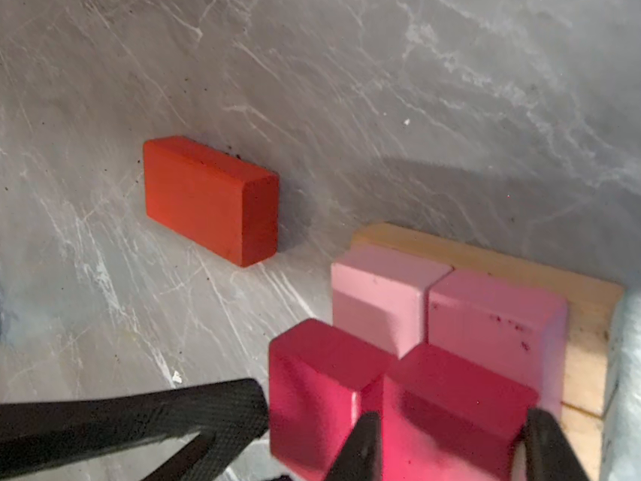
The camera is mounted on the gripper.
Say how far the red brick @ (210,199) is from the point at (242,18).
6.1 cm

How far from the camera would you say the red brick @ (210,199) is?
19.5 cm

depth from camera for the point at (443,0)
12.4 cm

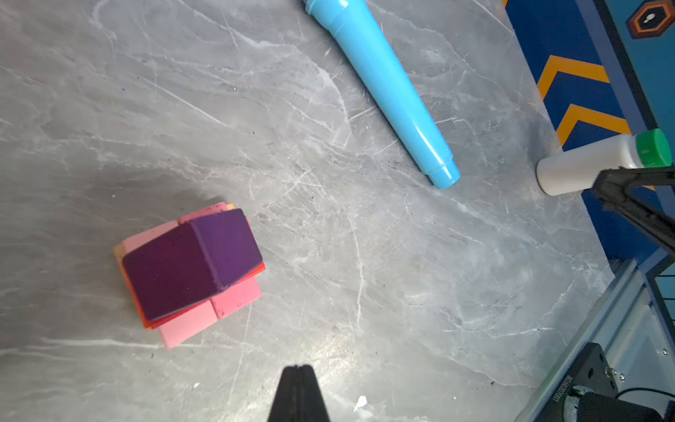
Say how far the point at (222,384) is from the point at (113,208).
12.6 cm

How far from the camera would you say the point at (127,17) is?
18.8 cm

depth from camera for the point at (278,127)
23.7 cm

